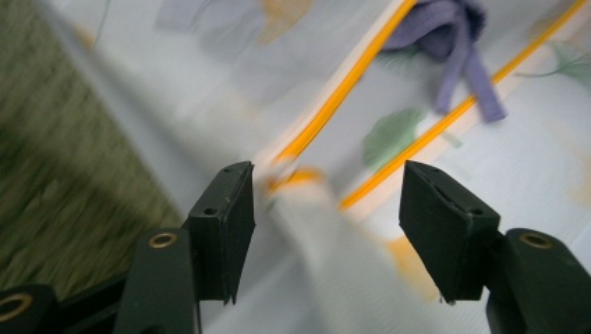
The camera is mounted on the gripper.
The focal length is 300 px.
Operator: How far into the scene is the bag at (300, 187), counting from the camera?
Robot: 17 cm
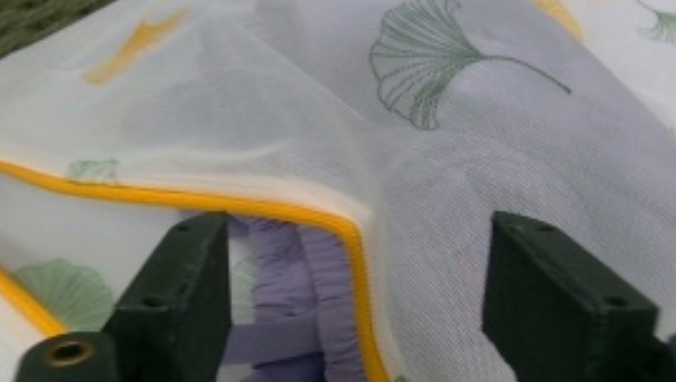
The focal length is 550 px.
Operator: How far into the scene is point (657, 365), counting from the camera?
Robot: 7 cm
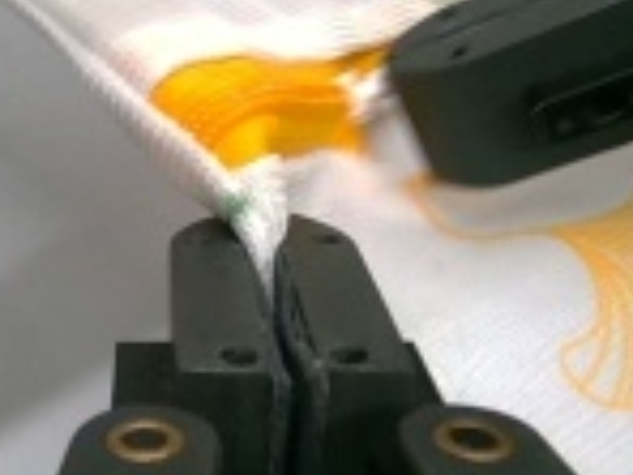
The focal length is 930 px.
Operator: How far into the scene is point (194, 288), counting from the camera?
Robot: 8 cm
